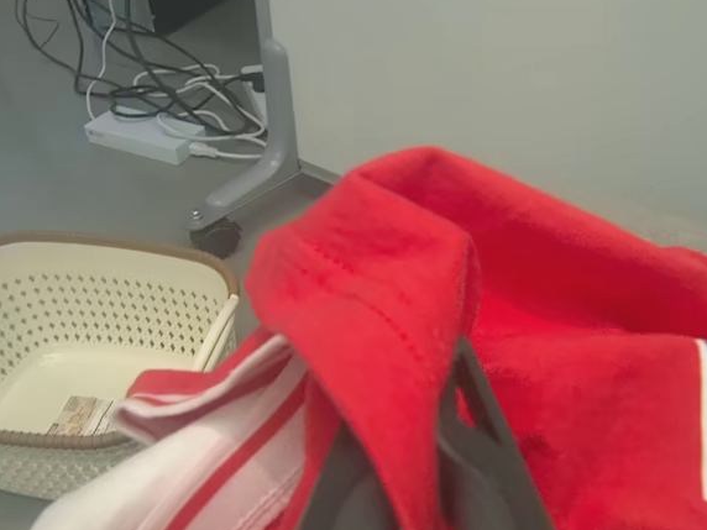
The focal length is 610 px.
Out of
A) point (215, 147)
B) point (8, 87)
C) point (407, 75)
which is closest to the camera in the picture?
point (407, 75)

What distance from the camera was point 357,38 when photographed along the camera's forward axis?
728 millimetres

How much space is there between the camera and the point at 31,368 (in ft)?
2.29

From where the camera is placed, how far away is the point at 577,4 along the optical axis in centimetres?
54.6

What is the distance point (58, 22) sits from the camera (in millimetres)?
1641

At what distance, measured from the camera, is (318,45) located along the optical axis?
0.77 metres

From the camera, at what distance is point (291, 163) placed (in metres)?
0.89

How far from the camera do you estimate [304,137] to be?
87.1 cm

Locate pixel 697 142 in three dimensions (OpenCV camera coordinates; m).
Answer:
(0.320, -0.116, 0.533)

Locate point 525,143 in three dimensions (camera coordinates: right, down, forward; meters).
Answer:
(0.189, -0.134, 0.652)

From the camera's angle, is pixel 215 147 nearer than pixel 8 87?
Yes

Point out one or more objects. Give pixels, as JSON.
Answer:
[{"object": "red jersey", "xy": [605, 329]}]

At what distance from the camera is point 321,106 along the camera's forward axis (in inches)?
32.26

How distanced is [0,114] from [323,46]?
83.7 centimetres

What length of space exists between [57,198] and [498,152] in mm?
743

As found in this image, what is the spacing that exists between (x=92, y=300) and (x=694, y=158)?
25.39 inches

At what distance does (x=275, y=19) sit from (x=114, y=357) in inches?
17.78

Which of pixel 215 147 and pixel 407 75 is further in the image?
pixel 215 147
